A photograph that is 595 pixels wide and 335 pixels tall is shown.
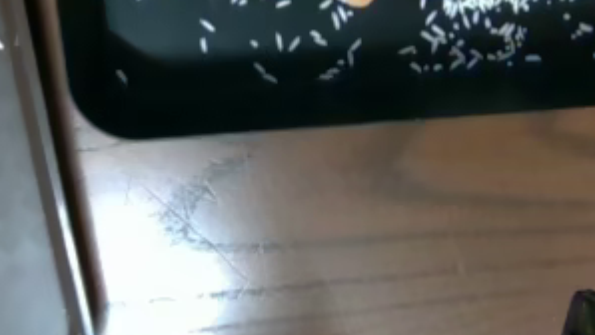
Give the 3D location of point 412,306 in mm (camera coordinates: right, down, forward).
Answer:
(54, 66, 327)

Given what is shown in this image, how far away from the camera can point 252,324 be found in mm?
321

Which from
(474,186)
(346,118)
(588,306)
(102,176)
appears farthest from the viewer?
(474,186)

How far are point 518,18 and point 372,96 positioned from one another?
0.07m

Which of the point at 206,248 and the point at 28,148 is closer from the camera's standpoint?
the point at 28,148

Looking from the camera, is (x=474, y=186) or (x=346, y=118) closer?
(x=346, y=118)

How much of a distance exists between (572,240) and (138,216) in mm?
205

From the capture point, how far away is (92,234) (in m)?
0.30

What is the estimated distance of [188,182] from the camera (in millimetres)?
294

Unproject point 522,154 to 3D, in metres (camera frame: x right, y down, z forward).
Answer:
(0.101, -0.007, 0.308)

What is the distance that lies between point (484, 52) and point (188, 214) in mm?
149

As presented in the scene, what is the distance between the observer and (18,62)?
0.26m

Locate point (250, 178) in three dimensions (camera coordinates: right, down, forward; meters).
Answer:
(-0.022, 0.005, 0.297)

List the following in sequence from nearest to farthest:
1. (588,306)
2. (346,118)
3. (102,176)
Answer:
(588,306) < (346,118) < (102,176)

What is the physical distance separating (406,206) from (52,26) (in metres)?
0.18

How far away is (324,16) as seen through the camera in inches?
10.74

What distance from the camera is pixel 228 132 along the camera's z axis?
0.25m

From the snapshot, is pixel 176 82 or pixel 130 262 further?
pixel 130 262

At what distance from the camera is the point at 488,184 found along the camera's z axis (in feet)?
1.02

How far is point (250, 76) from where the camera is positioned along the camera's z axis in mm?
278

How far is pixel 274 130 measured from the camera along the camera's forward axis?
25.4 centimetres

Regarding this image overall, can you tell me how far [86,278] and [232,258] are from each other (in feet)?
0.23

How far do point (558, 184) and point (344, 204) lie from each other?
0.10 metres
